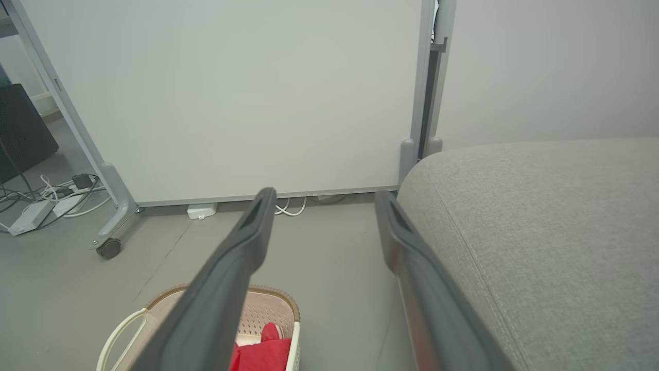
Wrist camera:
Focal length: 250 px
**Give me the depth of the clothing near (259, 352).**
Depth: 405 millimeters.

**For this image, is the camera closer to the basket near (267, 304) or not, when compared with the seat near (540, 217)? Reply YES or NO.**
NO

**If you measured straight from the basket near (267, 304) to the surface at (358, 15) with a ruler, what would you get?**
I get 647 millimeters.

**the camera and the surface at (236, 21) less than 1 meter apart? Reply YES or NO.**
YES

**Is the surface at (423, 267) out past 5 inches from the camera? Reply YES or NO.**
NO

